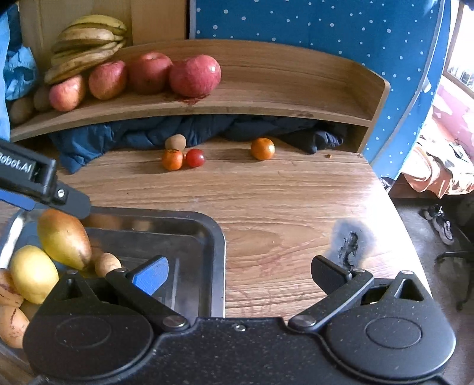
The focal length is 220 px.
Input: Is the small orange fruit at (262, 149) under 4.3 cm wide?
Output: Yep.
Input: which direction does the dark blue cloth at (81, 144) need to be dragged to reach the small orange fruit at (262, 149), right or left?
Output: Right.
